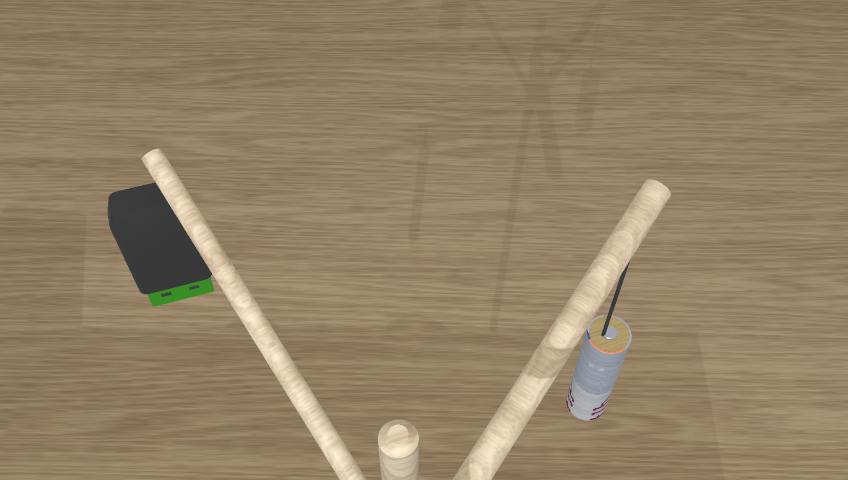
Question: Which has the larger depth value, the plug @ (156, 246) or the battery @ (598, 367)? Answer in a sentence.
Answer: The farther one is the battery.

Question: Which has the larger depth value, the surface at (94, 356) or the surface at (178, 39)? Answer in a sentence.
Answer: The farther one is the surface at (178, 39).

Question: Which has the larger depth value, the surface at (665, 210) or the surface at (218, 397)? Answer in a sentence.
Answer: The farther one is the surface at (665, 210).

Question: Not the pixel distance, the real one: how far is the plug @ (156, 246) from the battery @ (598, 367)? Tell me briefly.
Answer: Best guess: 0.19 metres.

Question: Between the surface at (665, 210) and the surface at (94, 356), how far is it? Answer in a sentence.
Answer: The distance is about 0.98 metres.

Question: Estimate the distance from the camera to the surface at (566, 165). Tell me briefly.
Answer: 1.65 metres from the camera.

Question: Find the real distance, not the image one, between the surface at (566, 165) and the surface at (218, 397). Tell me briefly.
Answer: Best guess: 0.73 metres.

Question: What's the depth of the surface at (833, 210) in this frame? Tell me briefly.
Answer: Looks like 1.59 metres.

